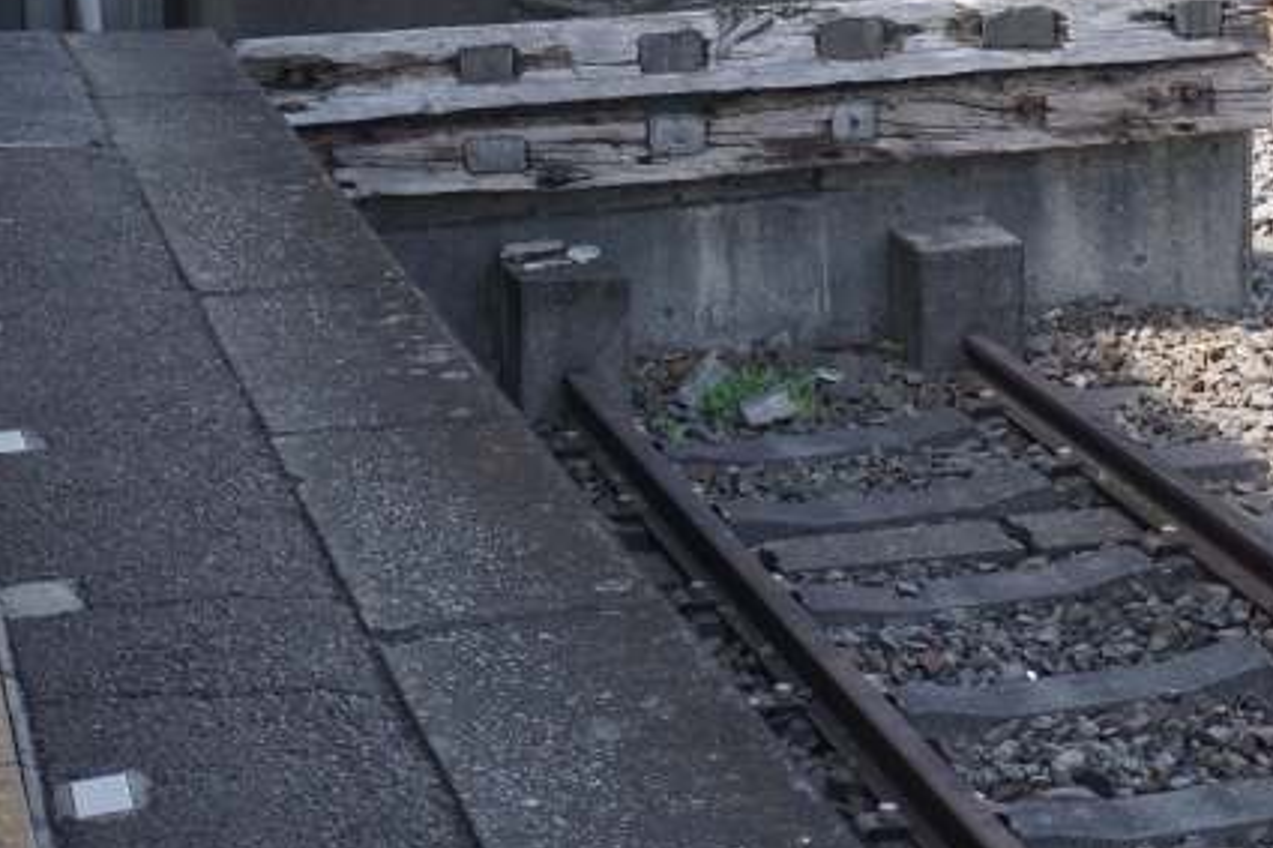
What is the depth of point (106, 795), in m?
3.807
